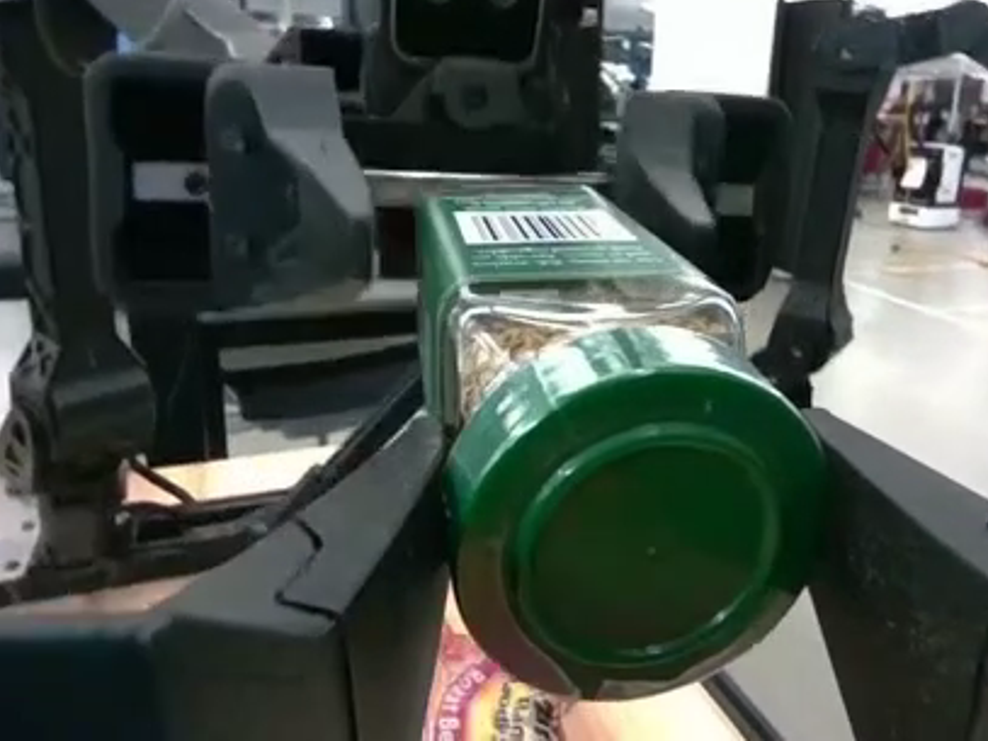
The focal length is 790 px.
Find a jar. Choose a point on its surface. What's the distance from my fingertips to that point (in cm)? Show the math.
Where the fingertips would meet: pixel (618, 448), depth ≈ 11.0 cm
Jar: pixel (639, 460), depth ≈ 8.2 cm
Ahead = object depth - fingertip depth = 8.2 - 11.0 = -2.8 cm
Right of the fingertips ≈ 0.0 cm
Down from the fingertips ≈ -0.3 cm
Straight-line distance = sqrt(ahead^2 + right^2 + down^2) = sqrt((-2.8)^2 + 0.0^2 + (-0.3)^2) = 2.8 cm
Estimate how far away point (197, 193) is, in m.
0.189
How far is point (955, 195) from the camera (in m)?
5.307
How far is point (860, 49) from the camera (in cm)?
62.4
